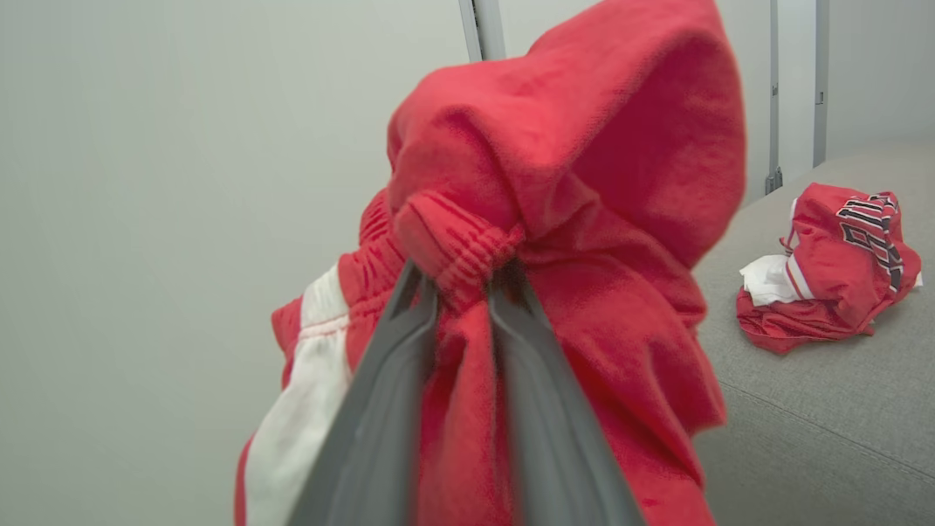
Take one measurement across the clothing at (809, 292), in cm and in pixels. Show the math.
Actual span: about 20.3 cm
Opposite edges: (760, 346), (896, 199)
Apparent span = sqrt((896 - 760)^2 + (346 - 199)^2) = 200 px
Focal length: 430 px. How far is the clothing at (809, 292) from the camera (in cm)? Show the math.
Depth = focal length * actual span / apparent span = 430 * 20.3 / 200 = 43.6 cm
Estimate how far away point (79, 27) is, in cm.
43.1
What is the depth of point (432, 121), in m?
0.09
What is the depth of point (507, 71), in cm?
9.9
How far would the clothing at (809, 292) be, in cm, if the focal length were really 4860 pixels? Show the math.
Depth = focal length * actual span / apparent span = 4860 * 20.3 / 200 = 493.3 cm
